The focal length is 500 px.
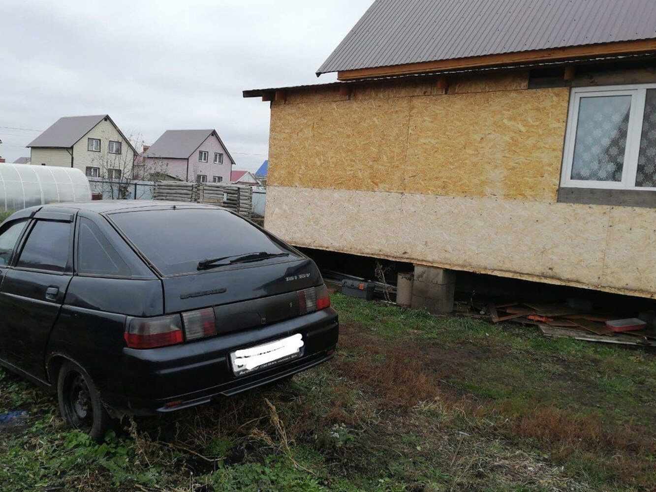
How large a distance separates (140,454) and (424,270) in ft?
18.5

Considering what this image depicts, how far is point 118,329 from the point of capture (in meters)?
2.91

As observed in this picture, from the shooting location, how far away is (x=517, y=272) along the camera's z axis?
7172 mm

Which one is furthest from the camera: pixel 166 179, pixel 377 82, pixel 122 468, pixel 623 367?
pixel 166 179

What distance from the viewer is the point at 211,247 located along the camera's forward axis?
3.49 meters

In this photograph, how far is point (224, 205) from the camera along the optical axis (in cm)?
2531

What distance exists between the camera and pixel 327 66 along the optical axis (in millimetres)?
9605

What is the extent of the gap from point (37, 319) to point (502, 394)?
3.92 metres

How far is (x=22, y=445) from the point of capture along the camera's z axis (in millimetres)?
3332

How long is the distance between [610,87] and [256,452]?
245 inches

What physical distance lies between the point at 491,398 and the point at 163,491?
294cm

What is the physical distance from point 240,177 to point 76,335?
76.8m

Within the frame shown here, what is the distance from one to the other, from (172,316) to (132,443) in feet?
3.38

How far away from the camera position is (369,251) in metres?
8.70

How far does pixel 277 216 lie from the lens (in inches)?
388

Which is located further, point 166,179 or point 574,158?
point 166,179

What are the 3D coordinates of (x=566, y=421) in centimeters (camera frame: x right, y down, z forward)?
(187, 138, 399)

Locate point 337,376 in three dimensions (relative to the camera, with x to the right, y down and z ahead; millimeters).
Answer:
(87, 1234, 4743)

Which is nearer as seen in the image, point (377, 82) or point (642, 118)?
point (642, 118)

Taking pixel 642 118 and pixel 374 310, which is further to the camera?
pixel 374 310

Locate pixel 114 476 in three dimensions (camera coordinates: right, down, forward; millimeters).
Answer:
(-1270, 1373, 2948)

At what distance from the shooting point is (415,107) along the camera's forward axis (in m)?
8.11

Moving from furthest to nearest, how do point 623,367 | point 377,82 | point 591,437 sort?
1. point 377,82
2. point 623,367
3. point 591,437
